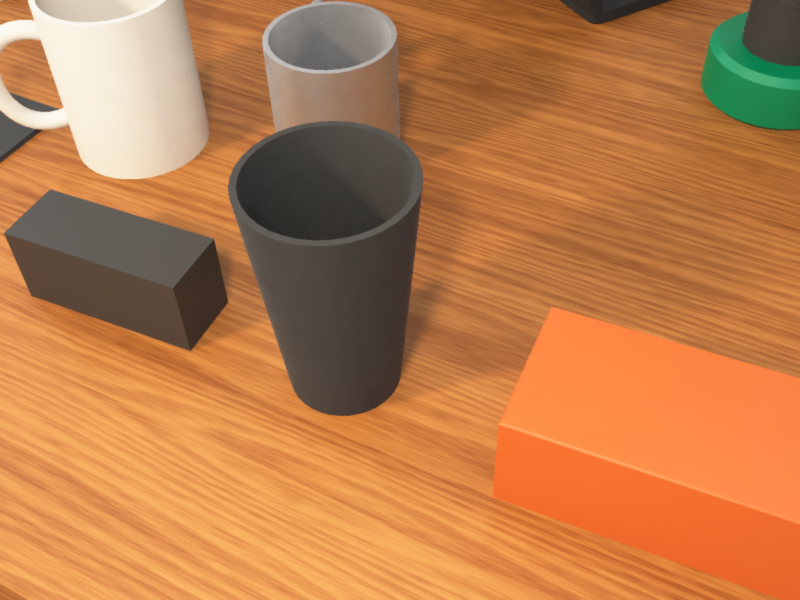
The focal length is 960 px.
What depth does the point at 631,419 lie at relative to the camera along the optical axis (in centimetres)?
35.9

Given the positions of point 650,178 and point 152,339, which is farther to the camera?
point 650,178

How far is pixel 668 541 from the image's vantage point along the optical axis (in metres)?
0.37

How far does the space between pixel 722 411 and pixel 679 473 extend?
34 mm

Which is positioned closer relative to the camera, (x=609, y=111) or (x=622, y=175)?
(x=622, y=175)

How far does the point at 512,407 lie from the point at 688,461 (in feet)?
0.22

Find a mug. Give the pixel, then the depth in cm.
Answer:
(333, 48), 54.5 cm

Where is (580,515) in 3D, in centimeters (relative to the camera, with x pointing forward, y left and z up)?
(38.0, -7.1, -8.5)

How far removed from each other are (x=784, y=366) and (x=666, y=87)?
0.736 feet

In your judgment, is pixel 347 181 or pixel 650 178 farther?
pixel 650 178

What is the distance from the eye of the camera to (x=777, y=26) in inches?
21.03

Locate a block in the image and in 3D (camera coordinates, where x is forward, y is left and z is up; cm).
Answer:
[119, 268], at (43.5, 12.7, 1.4)

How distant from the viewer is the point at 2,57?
63.9cm

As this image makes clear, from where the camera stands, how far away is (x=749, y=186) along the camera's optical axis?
52.9cm

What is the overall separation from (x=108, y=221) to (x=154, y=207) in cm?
7.4

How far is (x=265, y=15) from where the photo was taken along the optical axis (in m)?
0.67

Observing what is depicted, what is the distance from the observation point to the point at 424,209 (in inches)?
20.59

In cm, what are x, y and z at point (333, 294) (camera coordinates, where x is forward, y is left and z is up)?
(36.0, 2.5, 0.2)

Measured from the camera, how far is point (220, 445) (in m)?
0.42
